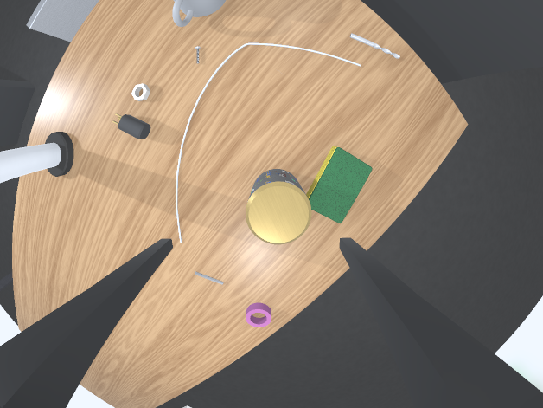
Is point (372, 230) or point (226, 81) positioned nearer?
point (226, 81)

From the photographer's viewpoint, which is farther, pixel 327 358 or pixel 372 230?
pixel 327 358

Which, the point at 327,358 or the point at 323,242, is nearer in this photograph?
the point at 323,242

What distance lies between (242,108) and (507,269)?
282.6 cm

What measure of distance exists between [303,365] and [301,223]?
1.955m

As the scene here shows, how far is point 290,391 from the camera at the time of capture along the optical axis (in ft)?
5.925

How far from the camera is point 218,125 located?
1.094 ft

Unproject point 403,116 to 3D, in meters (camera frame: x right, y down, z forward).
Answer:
(0.216, -0.143, 0.327)

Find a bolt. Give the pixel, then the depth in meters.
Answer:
(197,54), 0.296 meters

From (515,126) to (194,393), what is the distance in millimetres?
3917

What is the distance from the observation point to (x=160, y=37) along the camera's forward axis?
0.946ft

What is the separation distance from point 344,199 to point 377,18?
314 mm

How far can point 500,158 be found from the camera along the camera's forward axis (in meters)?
1.172

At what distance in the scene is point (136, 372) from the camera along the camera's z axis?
52.0 cm

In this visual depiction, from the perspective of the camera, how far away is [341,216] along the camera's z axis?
13.38 inches

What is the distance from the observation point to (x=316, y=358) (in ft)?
5.378

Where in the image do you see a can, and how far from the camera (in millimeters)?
(277, 208), 255 millimeters

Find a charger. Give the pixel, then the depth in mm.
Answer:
(133,126), 301 mm

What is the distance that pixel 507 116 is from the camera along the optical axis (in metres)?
1.078

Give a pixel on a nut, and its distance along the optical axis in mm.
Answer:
[144, 93], 303 mm

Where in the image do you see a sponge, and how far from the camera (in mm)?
[337,184], 326 mm

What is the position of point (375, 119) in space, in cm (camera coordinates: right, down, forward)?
(16.4, -13.3, 33.0)
